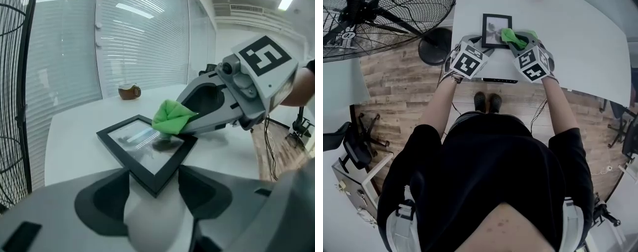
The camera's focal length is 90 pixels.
Prompt: The spot at [133, 95] is less than 29 centimetres from camera, true?
A) Yes
B) No
Response: B) No

Prompt: In terms of distance from the camera, does the spot at [200, 116] exceed the spot at [217, 182]?
A) No
B) Yes
Response: B) Yes

Prompt: So how far away from us is the spot at [127, 150] in this picture?
A) 3.3 centimetres
B) 13.6 centimetres
C) 6.7 centimetres
Response: B) 13.6 centimetres

